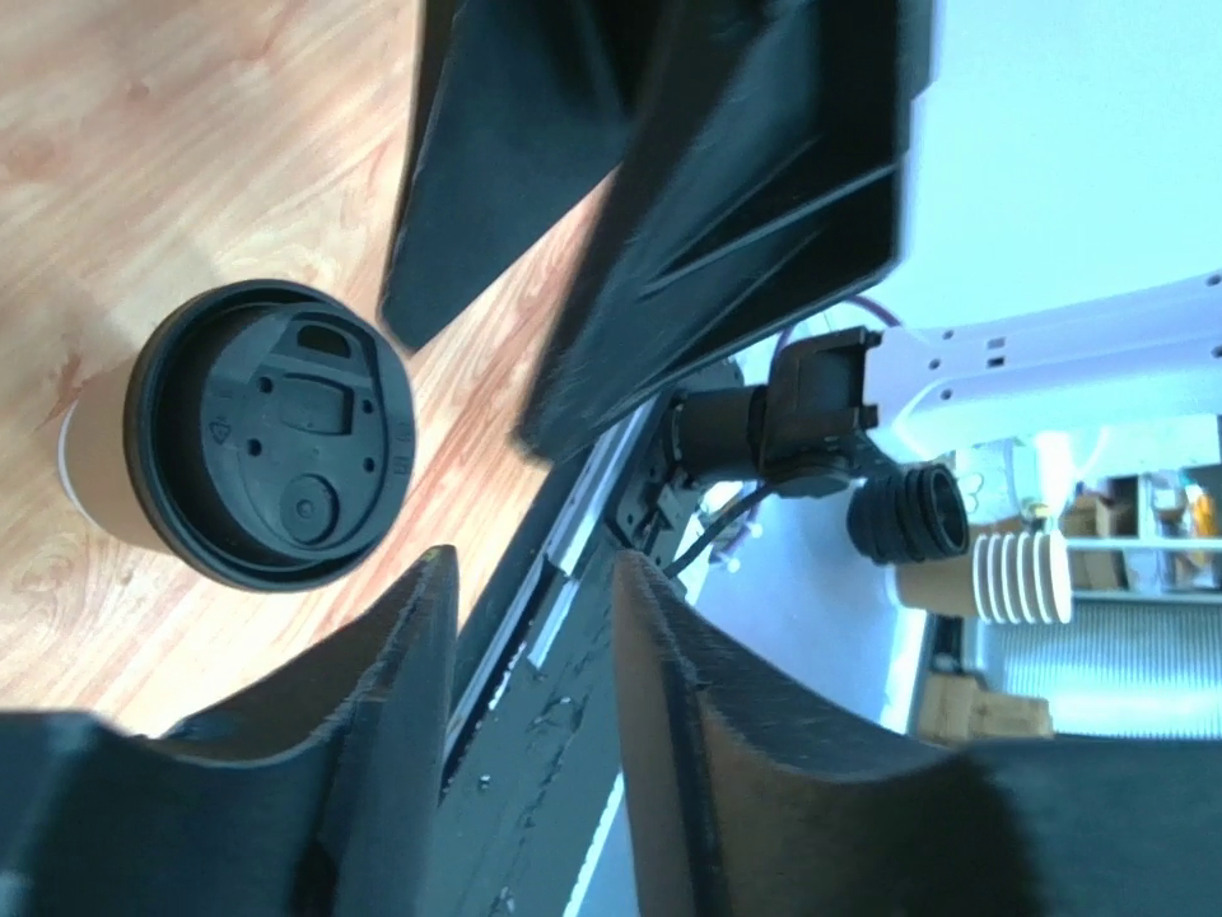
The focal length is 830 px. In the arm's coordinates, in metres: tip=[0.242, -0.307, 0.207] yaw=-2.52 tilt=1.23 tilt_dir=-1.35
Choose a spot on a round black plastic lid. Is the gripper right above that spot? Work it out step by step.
Round black plastic lid: at (269, 399)
Where the gripper would land: (245, 580)
Error right in the picture ≈ -0.004 m
Error up in the picture ≈ 0.046 m
Picture right, in the arm's axes = (cos(yaw), sin(yaw)) = (cos(-2.52), sin(-2.52)) = (-0.813, -0.582)
Picture up, in the arm's axes = (-sin(yaw), cos(yaw)) = (0.582, -0.813)
Move = error right × picture right + error up × picture up = -0.004 × (-0.813, -0.582) + 0.046 × (0.582, -0.813) = (0.030, -0.035) m
New position = tip + move = (0.242, -0.307) + (0.030, -0.035) = (0.272, -0.342) m
Length of the move = √(0.030² + (-0.035)²) = 0.046 m
Lined up (within 0.02 m)? 0.046 ≥ 0.02, so no
